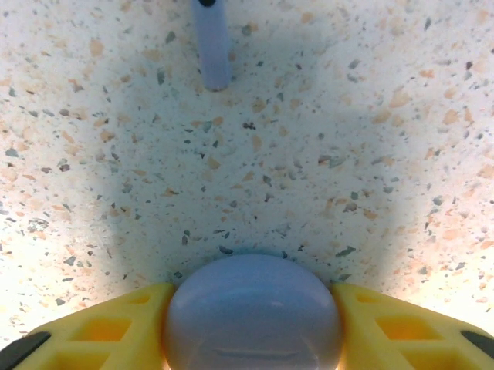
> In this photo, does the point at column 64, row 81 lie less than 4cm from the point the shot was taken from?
no
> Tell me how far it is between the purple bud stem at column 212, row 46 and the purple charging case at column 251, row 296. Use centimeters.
approx. 5.4cm
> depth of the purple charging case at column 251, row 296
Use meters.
approx. 0.070m
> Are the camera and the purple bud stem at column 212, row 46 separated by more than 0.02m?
yes
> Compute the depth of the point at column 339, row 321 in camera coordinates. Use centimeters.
approx. 7.7cm
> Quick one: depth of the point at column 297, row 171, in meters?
approx. 0.075m
